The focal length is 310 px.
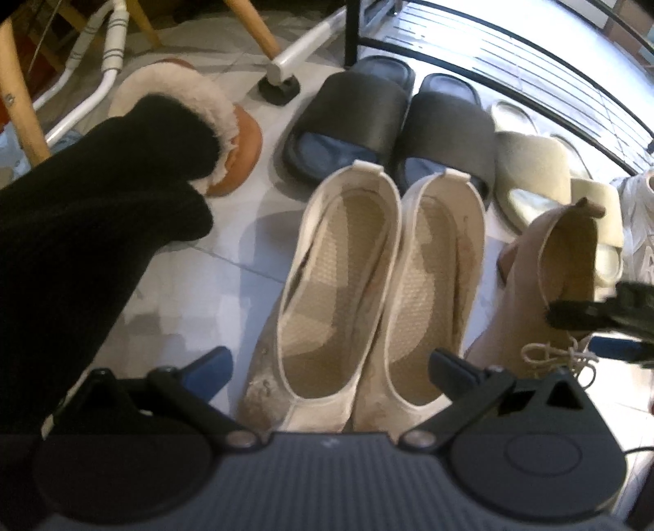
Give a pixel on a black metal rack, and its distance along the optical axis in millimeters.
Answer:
(511,45), 444 millimeters

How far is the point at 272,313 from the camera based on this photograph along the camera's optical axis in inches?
8.11

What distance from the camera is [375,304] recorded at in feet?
0.618

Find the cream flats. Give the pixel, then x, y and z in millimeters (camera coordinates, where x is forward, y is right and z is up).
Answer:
(364, 294), at (210, 25, -14)

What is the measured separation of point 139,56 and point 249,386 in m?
0.750

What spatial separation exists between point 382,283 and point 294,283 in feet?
0.201

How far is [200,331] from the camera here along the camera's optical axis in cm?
24.4

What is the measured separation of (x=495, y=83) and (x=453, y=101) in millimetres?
140

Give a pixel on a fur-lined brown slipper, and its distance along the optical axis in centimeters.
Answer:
(216, 107), 24.1 centimeters

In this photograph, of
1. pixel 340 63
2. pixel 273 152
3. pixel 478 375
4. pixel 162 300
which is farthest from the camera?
pixel 340 63

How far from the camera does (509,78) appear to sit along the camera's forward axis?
1.265 ft

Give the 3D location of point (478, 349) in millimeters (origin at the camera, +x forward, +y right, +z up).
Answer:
(225, 124, -62)

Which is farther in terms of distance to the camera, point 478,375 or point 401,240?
point 401,240

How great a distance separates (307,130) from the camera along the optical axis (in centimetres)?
27.6

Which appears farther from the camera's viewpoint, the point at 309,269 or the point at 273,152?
the point at 273,152

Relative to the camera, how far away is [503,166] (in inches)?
10.94

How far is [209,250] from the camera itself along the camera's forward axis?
10.63 inches

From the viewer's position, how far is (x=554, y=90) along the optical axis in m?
0.394

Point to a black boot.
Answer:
(90, 229)

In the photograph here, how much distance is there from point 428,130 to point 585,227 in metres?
0.175

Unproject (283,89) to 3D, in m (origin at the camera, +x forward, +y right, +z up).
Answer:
(0.319, -0.057, 0.228)
